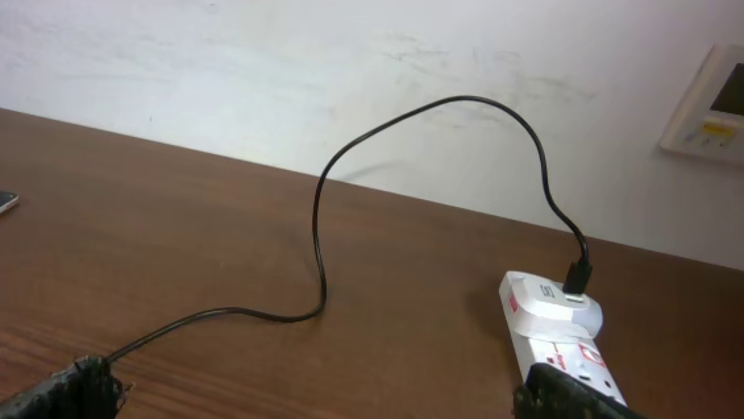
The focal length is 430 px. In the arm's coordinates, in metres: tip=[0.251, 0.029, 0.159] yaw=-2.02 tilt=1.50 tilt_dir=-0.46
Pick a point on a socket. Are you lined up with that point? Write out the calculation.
Socket: pixel (557, 337)
Spot straight below the gripper: below the picture
Gap right in the picture: about 0.212 m
Gap up in the picture: about 0.192 m
Picture right, in the arm's axes = (cos(yaw), sin(yaw)) = (cos(-2.02), sin(-2.02)) = (-0.434, -0.901)
Picture up, in the arm's axes = (-sin(yaw), cos(yaw)) = (0.901, -0.434)
Move = gap right * picture right + gap up * picture up = 0.212 * (-0.434, -0.901) + 0.192 * (0.901, -0.434) = (0.081, -0.274) m
New position = tip + move = (0.251, 0.029) + (0.081, -0.274) = (0.332, -0.245) m
Distance to move = sqrt(0.081^2 + (-0.274)^2) = 0.286 m
Lined up (within 0.02 m)? 0.286 >= 0.02, so no
